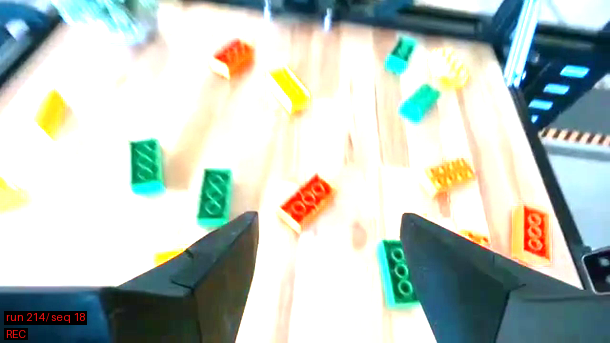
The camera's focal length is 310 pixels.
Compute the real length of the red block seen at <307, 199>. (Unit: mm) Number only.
70

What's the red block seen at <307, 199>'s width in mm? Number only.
37

